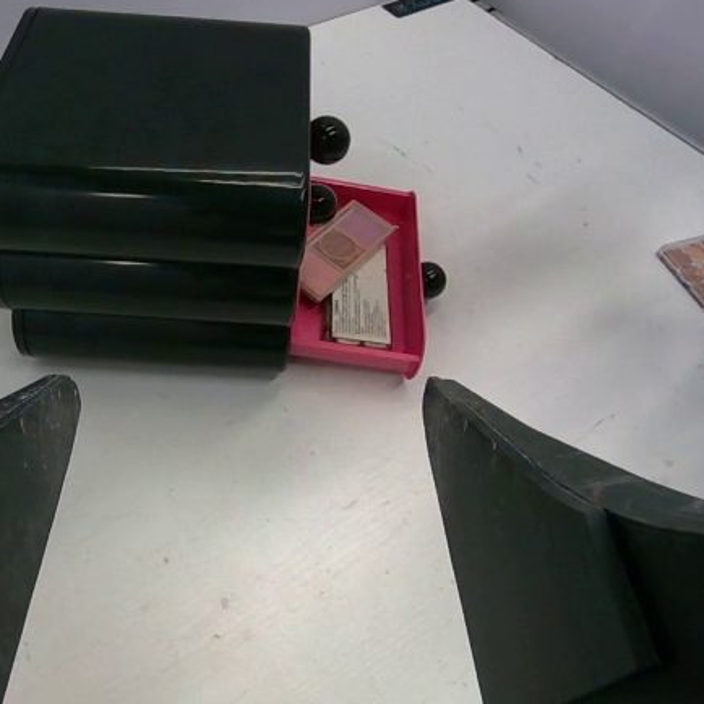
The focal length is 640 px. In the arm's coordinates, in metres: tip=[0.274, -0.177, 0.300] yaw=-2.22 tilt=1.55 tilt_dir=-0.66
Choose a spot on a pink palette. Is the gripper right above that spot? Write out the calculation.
Pink palette: at (349, 234)
Where the gripper would land: (230, 647)
Gap right in the image ≈ 0.085 m
Gap up in the image ≈ 0.301 m
Image right, in the arm's axes = (cos(yaw), sin(yaw)) = (cos(-2.22), sin(-2.22)) = (-0.605, -0.797)
Image up, in the arm's axes = (-sin(yaw), cos(yaw)) = (0.797, -0.605)
Move = gap right × image right + gap up × image up = 0.085 × (-0.605, -0.797) + 0.301 × (0.797, -0.605) = (0.188, -0.250) m
New position = tip + move = (0.274, -0.177) + (0.188, -0.250) = (0.462, -0.427) m
Distance to move = √(0.188² + (-0.250)²) = 0.313 m
Lined up (within 0.02 m)? 0.313 ≥ 0.02, so no
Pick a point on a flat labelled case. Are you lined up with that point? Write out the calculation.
Flat labelled case: at (365, 302)
Where the gripper would land: (230, 647)
Gap right in the image ≈ 0.095 m
Gap up in the image ≈ 0.238 m
Image right, in the arm's axes = (cos(yaw), sin(yaw)) = (cos(-2.22), sin(-2.22)) = (-0.605, -0.797)
Image up, in the arm's axes = (-sin(yaw), cos(yaw)) = (0.797, -0.605)
Move = gap right × image right + gap up × image up = 0.095 × (-0.605, -0.797) + 0.238 × (0.797, -0.605) = (0.132, -0.220) m
New position = tip + move = (0.274, -0.177) + (0.132, -0.220) = (0.406, -0.397) m
Distance to move = √(0.132² + (-0.220)²) = 0.257 m
Lined up (within 0.02 m)? 0.257 ≥ 0.02, so no
